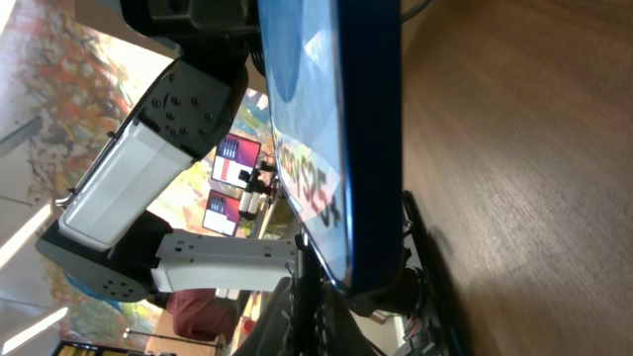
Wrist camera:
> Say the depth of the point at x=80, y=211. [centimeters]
29.9
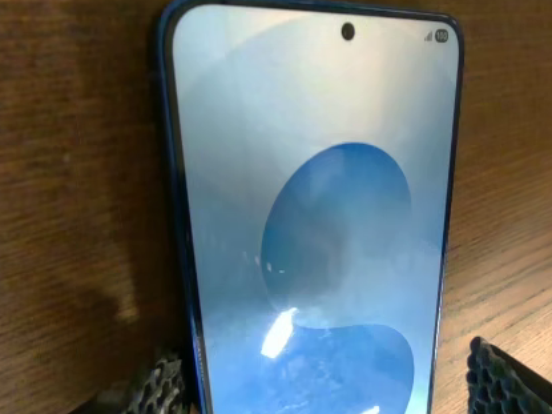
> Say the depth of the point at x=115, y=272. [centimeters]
8.9
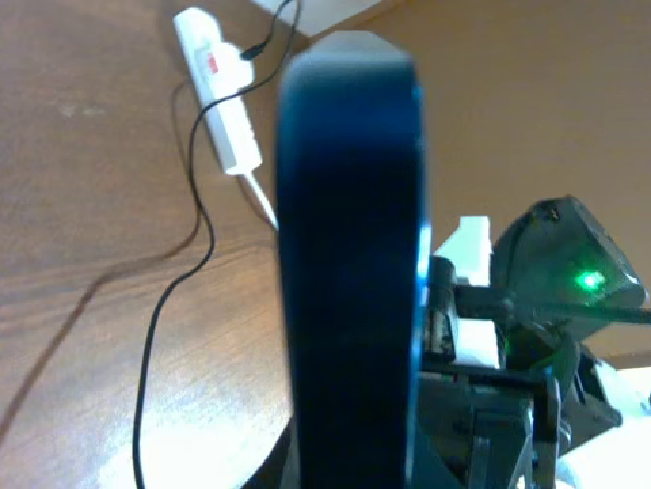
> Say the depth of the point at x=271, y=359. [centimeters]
54.6
